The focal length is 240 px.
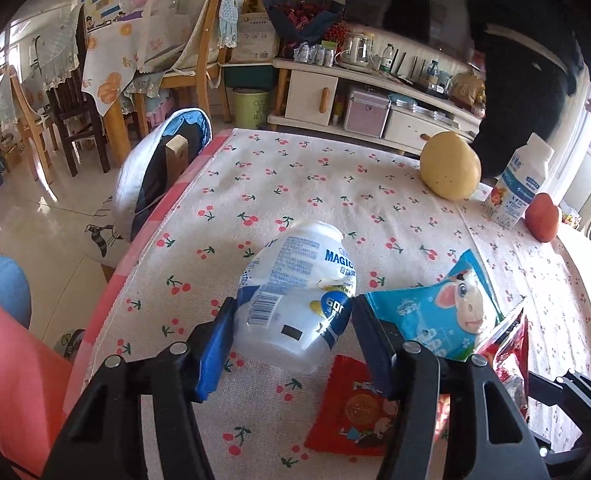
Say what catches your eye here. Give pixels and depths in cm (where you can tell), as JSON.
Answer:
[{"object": "small red packet", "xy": [358, 415], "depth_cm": 9.0}, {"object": "blue cartoon-cow packet", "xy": [436, 310], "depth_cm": 12.3}, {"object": "jacket", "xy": [159, 173], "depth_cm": 28.3}, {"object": "yellow round fruit", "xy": [450, 167], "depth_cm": 21.4}, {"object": "cherry-print tablecloth", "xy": [299, 181], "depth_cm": 23.0}, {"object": "white milk carton", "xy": [518, 185]}]

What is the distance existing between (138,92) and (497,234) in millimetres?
1419

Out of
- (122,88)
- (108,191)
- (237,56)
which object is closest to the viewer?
(122,88)

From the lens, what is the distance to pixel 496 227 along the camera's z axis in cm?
23.0

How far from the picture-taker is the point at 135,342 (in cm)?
10.9

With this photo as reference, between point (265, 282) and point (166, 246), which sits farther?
point (166, 246)

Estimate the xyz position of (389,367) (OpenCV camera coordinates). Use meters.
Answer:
(0.032, 0.043, 0.068)

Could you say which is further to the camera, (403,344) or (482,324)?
(482,324)

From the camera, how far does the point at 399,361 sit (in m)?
0.070

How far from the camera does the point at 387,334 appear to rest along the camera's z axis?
3.24 inches

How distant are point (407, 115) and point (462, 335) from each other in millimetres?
1288

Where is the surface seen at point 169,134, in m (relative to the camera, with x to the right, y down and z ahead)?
(-0.174, -0.146, 0.276)

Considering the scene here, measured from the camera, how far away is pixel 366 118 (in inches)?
43.25

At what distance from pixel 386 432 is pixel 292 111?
1.345 meters

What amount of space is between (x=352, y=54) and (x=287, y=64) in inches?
13.15

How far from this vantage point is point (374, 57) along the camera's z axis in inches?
40.57

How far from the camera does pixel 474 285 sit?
13.0 cm

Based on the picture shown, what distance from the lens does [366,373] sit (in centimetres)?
10.2
